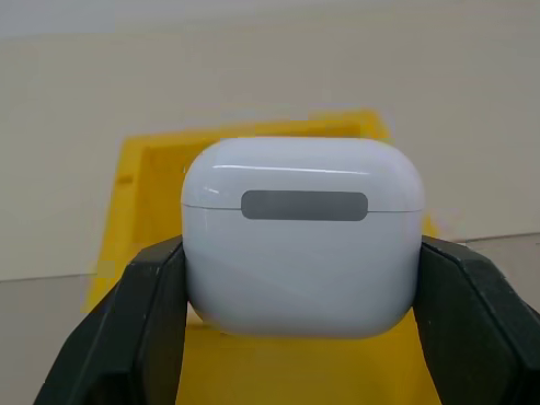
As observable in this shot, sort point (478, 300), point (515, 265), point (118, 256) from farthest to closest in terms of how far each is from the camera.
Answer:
point (515, 265) → point (118, 256) → point (478, 300)

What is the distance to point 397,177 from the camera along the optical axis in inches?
3.32

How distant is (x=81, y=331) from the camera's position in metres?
0.063

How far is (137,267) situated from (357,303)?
0.142 ft

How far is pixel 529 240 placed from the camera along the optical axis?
23.0cm

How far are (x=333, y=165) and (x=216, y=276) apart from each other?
0.106 ft

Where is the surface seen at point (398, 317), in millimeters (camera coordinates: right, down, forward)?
(26, 24, 88)

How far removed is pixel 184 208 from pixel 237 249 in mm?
14

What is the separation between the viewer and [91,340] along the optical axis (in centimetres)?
6.2

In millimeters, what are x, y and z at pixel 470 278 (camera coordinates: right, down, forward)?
(34, 13, 73)

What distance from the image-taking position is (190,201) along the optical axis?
8.7 centimetres

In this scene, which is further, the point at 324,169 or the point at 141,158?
the point at 141,158

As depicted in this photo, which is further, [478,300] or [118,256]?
[118,256]

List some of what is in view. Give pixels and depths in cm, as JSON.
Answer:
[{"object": "white case", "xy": [301, 236], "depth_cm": 8.5}]

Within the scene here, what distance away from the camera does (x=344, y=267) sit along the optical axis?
85 mm

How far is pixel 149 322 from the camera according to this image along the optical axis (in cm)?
6.4

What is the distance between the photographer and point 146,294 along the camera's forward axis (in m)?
0.070
